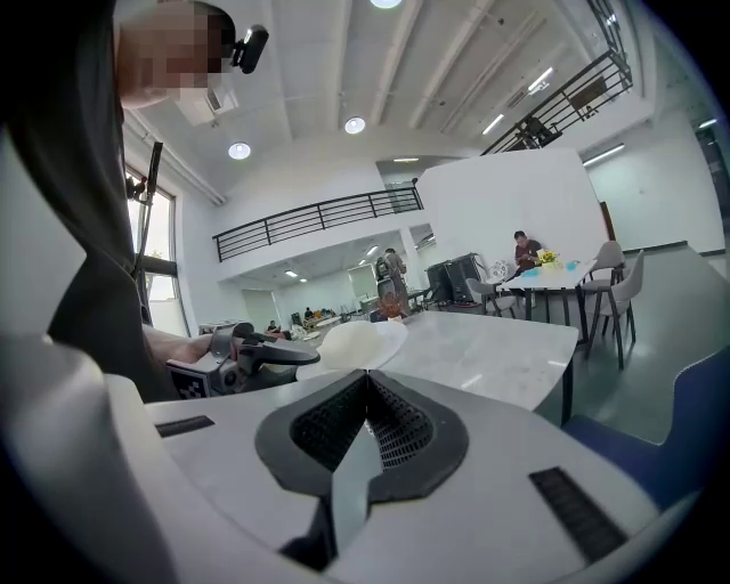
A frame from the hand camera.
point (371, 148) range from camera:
4.7 m
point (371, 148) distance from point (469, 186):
3.5 m
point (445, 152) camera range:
5.2 m
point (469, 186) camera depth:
3.1 m
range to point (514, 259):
2.4 m
